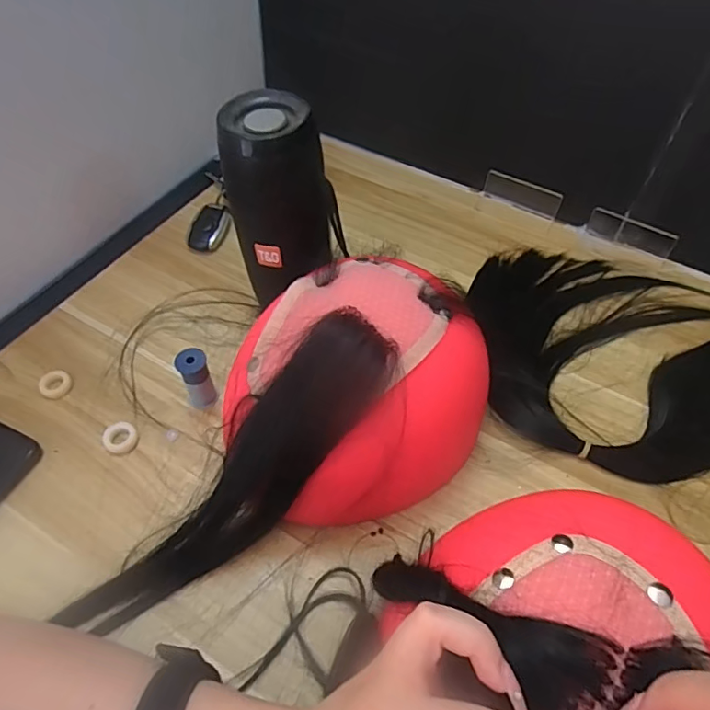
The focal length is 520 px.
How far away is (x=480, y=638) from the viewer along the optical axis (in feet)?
0.618

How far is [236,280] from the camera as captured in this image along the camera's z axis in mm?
491

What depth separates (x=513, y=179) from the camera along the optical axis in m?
0.545

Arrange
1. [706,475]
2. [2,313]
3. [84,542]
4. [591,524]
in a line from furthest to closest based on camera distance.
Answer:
[2,313] → [706,475] → [84,542] → [591,524]

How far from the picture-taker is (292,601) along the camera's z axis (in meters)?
0.324

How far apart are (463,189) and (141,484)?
1.460 ft

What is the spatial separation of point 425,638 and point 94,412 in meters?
0.317

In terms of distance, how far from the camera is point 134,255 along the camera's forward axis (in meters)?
0.507

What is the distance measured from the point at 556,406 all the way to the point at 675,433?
0.088 meters

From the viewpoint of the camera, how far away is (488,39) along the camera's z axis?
1.877ft

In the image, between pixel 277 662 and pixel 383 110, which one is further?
pixel 383 110

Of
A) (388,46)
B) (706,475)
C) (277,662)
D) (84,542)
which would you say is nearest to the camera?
(277,662)

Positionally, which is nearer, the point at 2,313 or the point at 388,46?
the point at 2,313

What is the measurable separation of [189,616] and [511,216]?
0.472 m

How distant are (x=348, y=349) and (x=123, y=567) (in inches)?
8.13

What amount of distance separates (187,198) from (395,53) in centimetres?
27.3

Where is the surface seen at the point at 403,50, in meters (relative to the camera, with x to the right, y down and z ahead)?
(0.052, -0.330, 0.564)

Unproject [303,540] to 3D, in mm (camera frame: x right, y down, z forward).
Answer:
(-33, 120, 339)

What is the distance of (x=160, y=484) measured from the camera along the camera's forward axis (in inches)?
14.44

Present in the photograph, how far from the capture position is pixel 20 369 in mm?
427

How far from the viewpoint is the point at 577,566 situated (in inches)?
8.89

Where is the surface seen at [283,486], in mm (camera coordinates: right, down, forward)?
(-41, 77, 304)

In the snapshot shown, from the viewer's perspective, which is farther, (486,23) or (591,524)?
(486,23)
